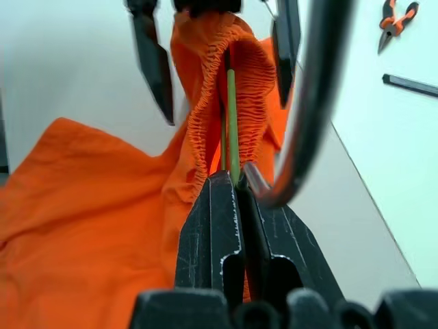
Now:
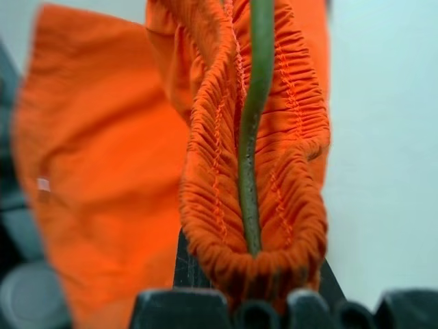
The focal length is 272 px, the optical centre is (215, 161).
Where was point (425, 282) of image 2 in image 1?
out of view
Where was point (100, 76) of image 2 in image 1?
[80, 215]
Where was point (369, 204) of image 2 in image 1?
out of view
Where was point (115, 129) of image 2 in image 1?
[77, 267]
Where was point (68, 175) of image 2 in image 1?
[17, 303]
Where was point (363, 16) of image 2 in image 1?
[313, 208]
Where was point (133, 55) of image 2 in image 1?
[113, 204]
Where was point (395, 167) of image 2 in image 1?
out of view
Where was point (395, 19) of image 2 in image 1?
[338, 217]
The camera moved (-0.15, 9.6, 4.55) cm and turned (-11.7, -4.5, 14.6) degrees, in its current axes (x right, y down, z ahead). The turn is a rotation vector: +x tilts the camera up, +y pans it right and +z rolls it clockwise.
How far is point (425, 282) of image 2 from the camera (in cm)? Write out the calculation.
Same point in image 1: out of view, so can't triangulate
Estimated depth ≈ 21.2 cm
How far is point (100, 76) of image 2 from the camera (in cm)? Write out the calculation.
Same point in image 1: (80, 215)
Lens distortion: small
With the camera's turn undone = (80, 215) rotated by (11.7, 4.5, -14.6) degrees = (119, 186)
Disparity in y = 186 − 76 = 110 px
Pixels from centre = 186 − 161 = 25 px
Depth = (focal length × move down − pixels from centre × move ahead) / disparity = (272 × 9.6 − 25 × 4.55) / 110 = (2611.2 − 113.75) / 110 = 2497.45 / 110 = 22.7 cm
